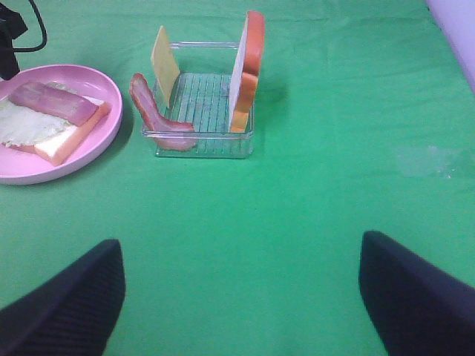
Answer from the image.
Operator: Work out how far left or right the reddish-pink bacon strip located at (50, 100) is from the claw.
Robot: Best guess: 23.1 centimetres to the left.
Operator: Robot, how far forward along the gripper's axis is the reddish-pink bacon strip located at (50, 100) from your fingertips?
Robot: Still 38.0 centimetres.
